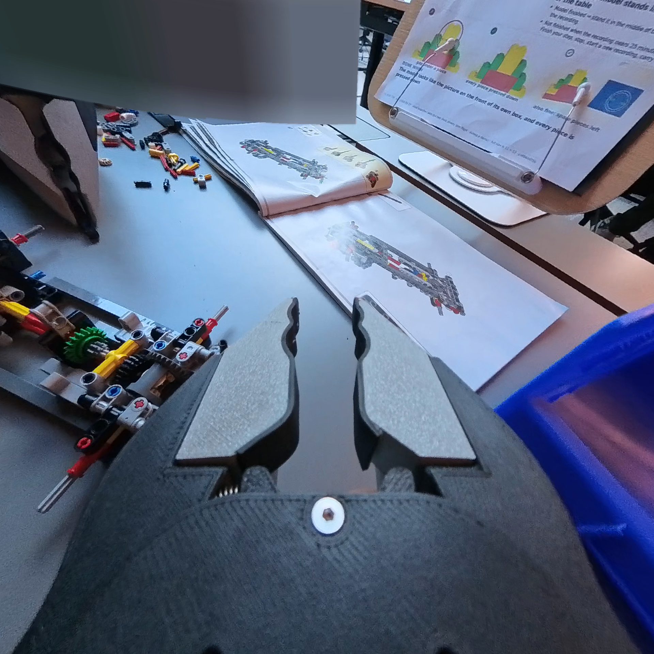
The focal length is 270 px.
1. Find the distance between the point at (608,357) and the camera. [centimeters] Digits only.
16.6
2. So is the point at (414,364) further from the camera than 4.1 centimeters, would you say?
Yes
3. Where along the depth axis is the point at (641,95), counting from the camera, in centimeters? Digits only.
25.4
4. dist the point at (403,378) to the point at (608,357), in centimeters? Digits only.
16.8
